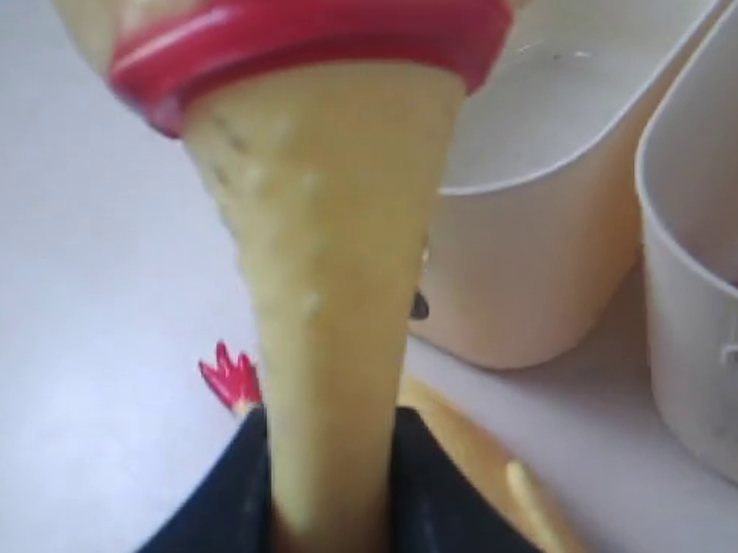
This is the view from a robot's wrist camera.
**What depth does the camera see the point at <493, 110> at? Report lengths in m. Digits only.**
0.466

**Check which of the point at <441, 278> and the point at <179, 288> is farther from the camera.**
point at <179, 288>

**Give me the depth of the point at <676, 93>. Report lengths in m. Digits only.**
0.242

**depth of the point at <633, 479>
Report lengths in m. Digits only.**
0.319

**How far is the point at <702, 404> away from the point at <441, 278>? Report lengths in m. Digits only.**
0.103

